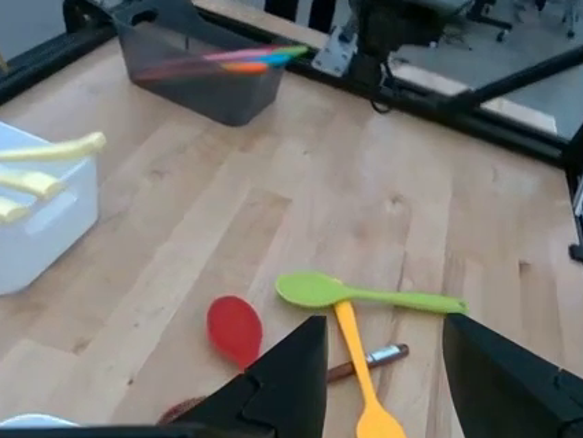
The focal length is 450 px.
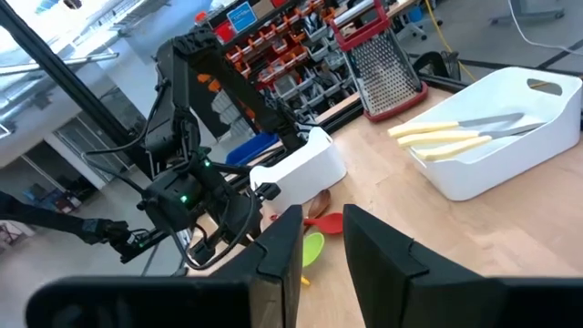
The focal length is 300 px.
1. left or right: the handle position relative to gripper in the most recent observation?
right
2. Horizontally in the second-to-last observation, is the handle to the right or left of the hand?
left
